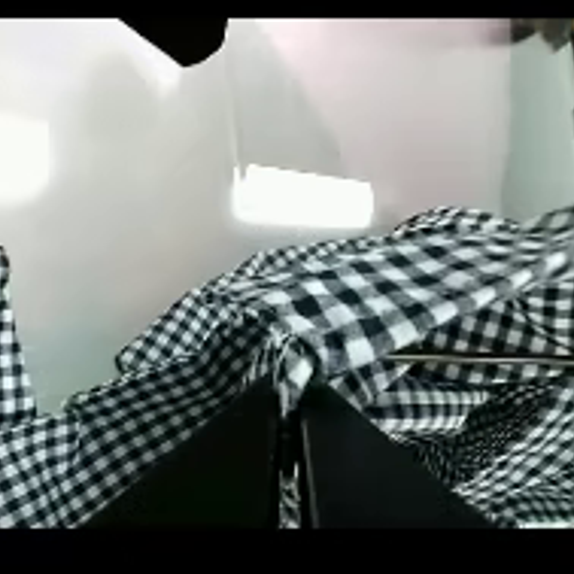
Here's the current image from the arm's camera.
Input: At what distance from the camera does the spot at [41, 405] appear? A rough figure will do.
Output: Its depth is about 0.36 m.
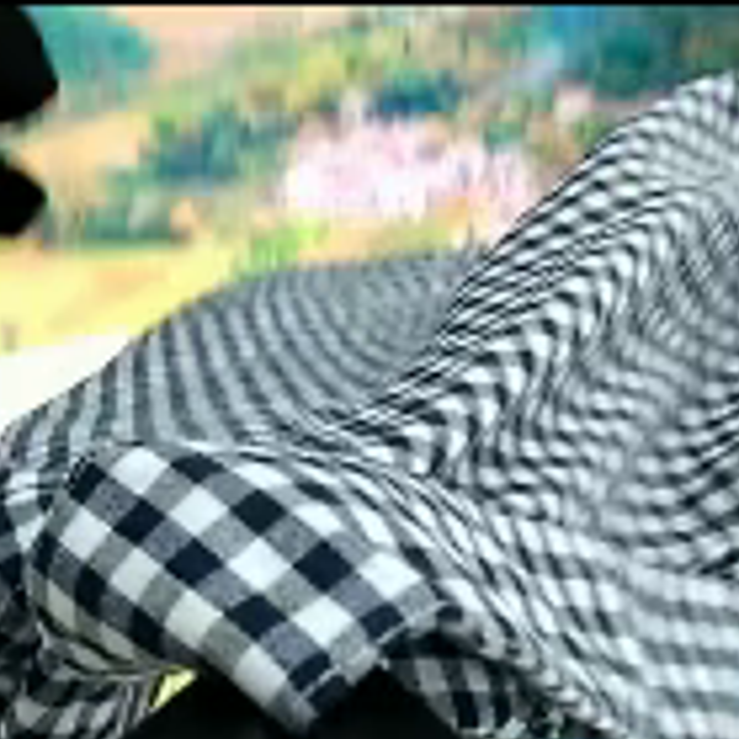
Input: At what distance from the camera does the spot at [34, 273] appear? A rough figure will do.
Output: Its depth is about 0.62 m.
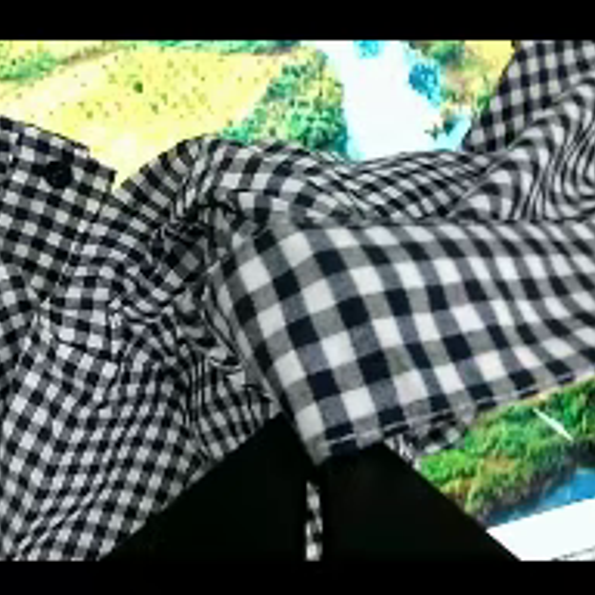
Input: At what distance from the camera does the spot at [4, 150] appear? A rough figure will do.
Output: Its depth is about 0.32 m.
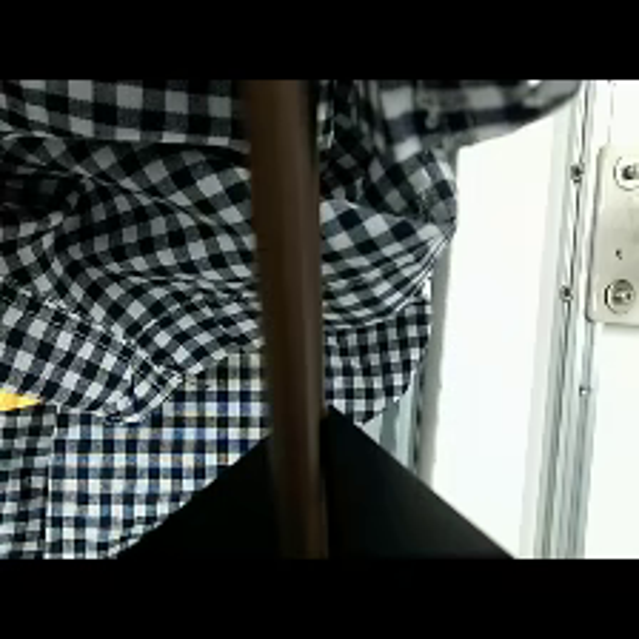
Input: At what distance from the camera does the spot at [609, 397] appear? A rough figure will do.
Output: Its depth is about 0.41 m.
